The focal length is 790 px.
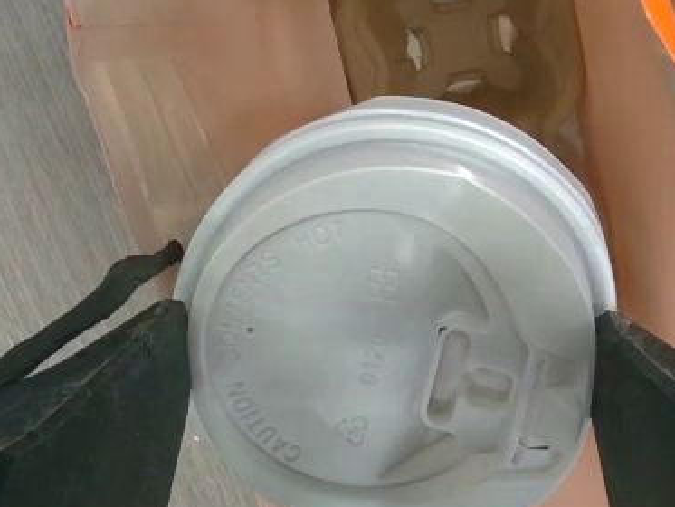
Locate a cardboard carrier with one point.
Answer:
[444,35]

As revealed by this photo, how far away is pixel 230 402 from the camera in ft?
0.497

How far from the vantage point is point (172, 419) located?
136 millimetres

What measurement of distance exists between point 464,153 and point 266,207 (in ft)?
0.117

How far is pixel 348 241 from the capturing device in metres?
0.137

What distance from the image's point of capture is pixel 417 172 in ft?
0.431

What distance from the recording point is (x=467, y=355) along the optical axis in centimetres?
14.1

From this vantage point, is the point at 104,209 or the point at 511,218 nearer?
the point at 511,218

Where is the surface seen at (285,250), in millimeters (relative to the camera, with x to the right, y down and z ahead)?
(-9, -1, 139)

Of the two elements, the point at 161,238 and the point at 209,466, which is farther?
the point at 209,466

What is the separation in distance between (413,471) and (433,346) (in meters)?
0.027

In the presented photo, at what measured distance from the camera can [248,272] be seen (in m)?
0.141

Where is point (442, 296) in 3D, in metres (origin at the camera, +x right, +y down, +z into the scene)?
(0.019, 0.007, 0.138)

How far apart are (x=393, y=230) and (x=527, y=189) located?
0.025 meters

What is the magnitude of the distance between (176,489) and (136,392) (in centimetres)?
32.0

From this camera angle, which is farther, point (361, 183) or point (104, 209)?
point (104, 209)

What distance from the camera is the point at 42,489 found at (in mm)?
89

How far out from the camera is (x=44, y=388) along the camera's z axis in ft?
0.338
